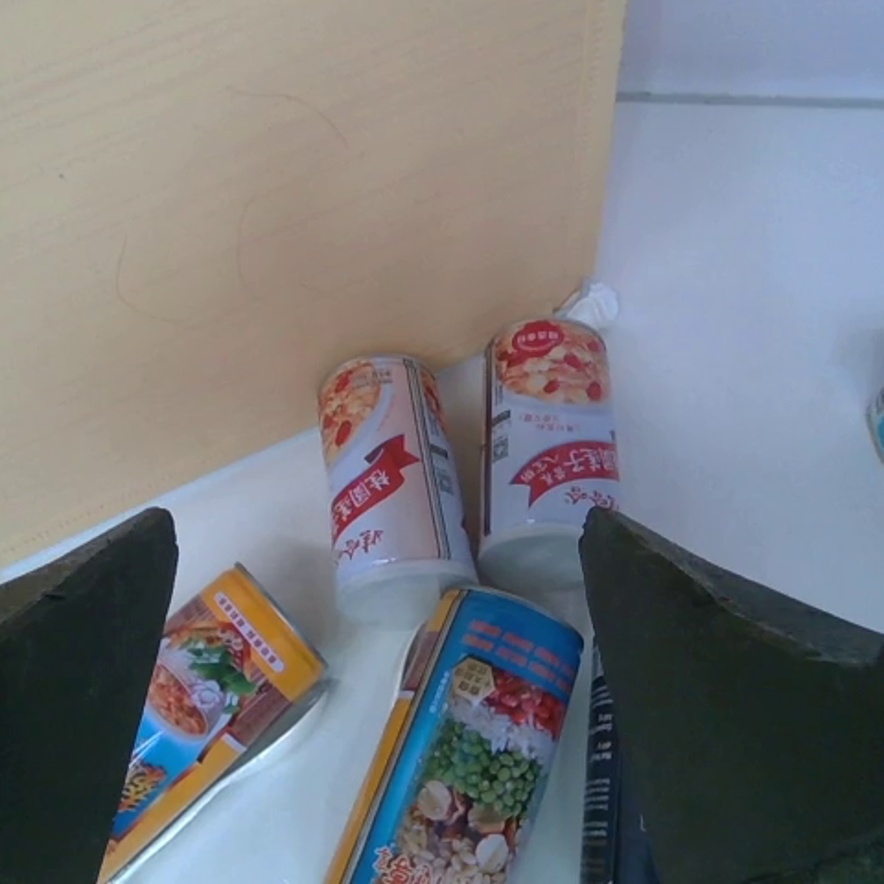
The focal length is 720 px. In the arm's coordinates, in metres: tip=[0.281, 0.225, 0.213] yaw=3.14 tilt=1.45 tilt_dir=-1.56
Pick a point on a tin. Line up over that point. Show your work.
Tin: at (450, 796)
Spot straight below the gripper: (434, 688)
Offset right in the picture ~ 0.004 m
Offset up in the picture ~ -0.037 m
Picture right, in the arm's axes = (cos(yaw), sin(yaw)) = (cos(3.14), sin(3.14)) = (-1.000, 0.002)
Picture up, in the arm's axes = (-sin(yaw), cos(yaw)) = (-0.002, -1.000)
Move = offset right * picture right + offset up * picture up = 0.004 * (-1.000, 0.002) + (-0.037) * (-0.002, -1.000) = (-0.004, 0.037) m
New position = tip + move = (0.281, 0.225) + (-0.004, 0.037) = (0.277, 0.262) m
Distance to move = sqrt((-0.004)**2 + 0.037**2) = 0.037 m
Lined up before the move (within 0.02 m)? 0.037 >= 0.02, so no
